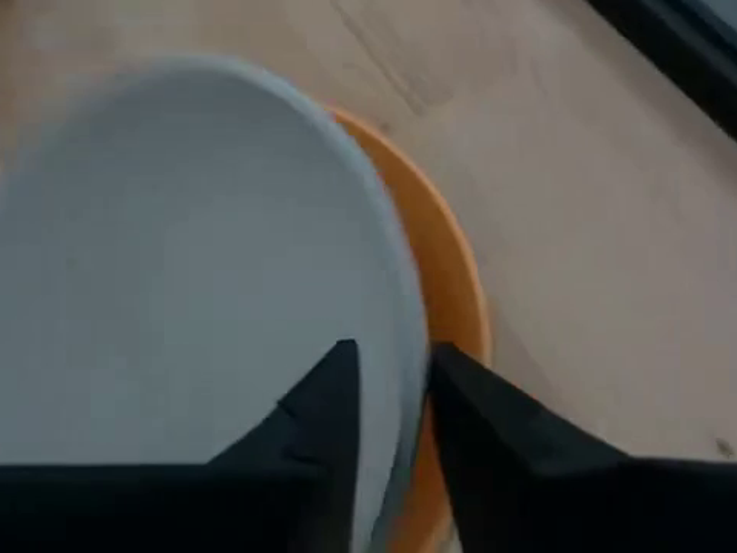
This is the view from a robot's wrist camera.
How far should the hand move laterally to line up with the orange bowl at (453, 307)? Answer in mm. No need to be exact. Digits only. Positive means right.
+22
